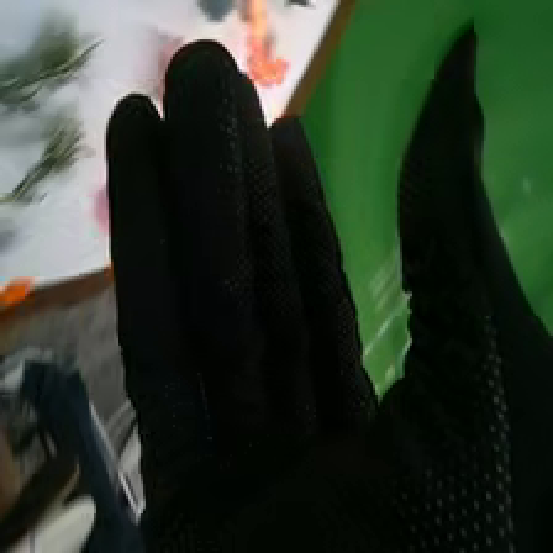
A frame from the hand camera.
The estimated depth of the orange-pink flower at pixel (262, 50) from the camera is 32 centimeters.
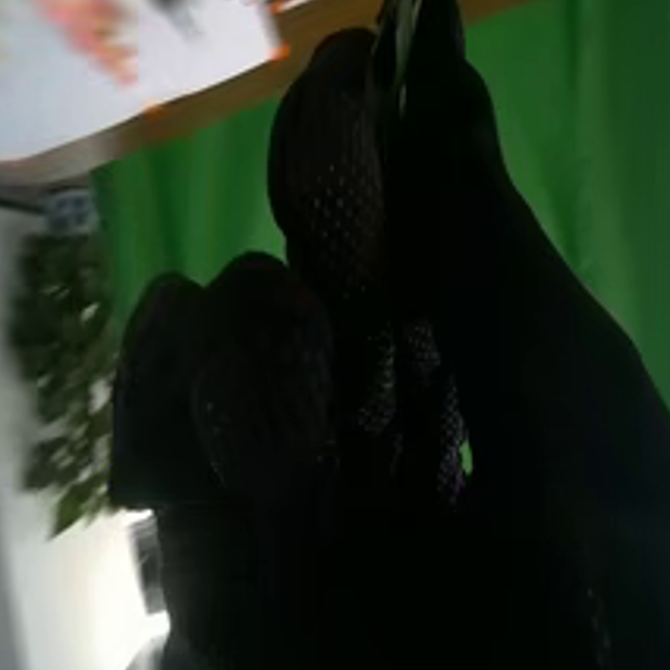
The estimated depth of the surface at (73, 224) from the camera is 269 centimeters.
